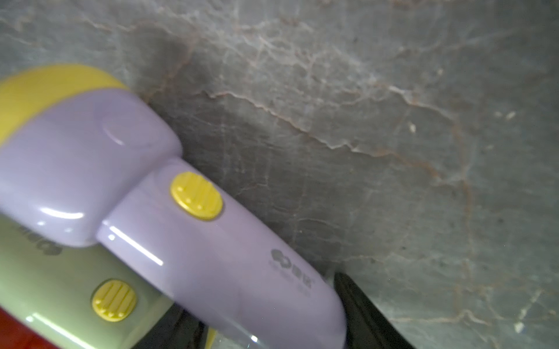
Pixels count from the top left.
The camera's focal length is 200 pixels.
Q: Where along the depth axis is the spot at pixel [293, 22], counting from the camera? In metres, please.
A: 0.06
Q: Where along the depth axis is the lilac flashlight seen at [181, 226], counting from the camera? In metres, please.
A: 0.05
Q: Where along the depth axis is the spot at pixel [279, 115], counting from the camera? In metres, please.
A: 0.07
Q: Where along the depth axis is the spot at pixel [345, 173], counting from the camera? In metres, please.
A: 0.08
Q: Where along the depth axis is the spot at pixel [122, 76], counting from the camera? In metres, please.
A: 0.08
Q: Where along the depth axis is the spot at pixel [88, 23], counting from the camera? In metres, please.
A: 0.07
